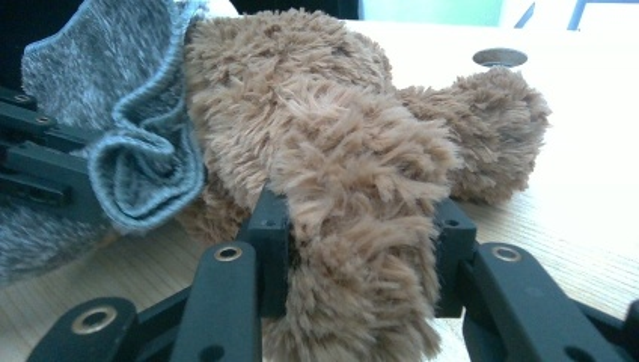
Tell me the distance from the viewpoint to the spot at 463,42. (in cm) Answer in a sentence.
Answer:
The distance between the lens and the spot at 463,42 is 37.4 centimeters.
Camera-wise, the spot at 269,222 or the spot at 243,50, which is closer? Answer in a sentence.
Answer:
In the comparison between the spot at 269,222 and the spot at 243,50, the closer to the camera is the spot at 269,222.
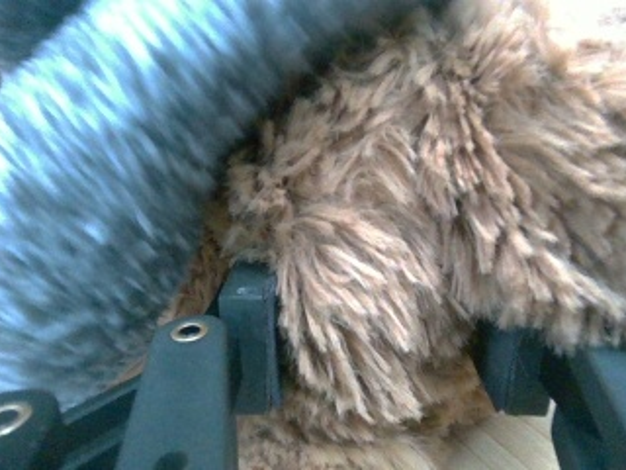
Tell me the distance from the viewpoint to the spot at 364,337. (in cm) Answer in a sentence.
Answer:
The distance between the lens and the spot at 364,337 is 7.3 centimeters.
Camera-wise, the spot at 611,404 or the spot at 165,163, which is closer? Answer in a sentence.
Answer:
In the comparison between the spot at 611,404 and the spot at 165,163, the closer to the camera is the spot at 611,404.
